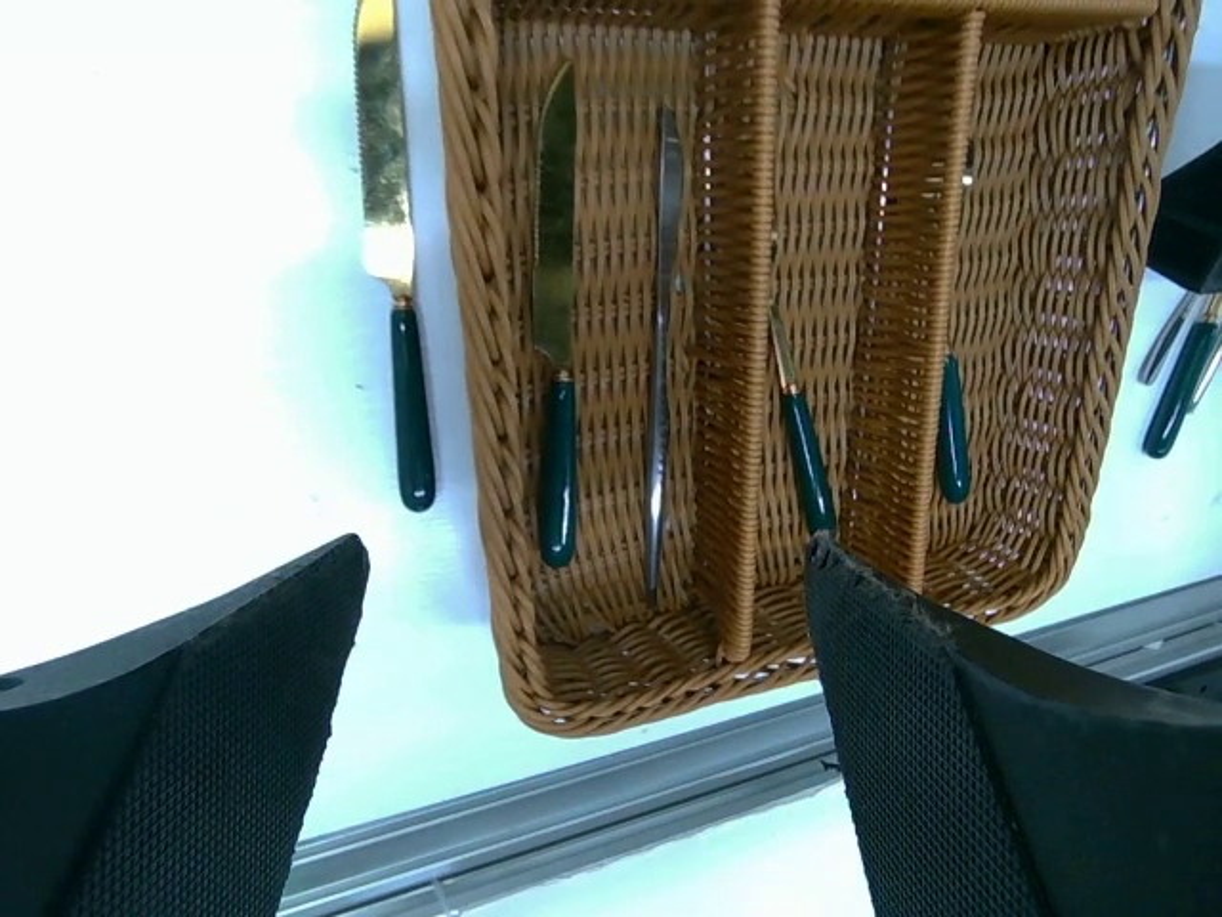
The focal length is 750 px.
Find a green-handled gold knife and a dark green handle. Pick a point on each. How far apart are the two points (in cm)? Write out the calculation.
Green-handled gold knife: at (388, 243), depth ≈ 27.3 cm
Dark green handle: at (417, 478), depth ≈ 29.9 cm
Gap across the image ≈ 8.6 cm
Depth gap = 29.9 − 27.3 = 2.6 cm
Straight-line distance = √(gap across the image² + depth gap²) = √(8.6² + 2.6²) = 9.0 cm
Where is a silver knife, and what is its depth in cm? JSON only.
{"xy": [673, 151], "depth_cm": 28.8}
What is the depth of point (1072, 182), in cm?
33.6
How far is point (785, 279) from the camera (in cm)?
32.6
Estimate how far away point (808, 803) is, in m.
0.45
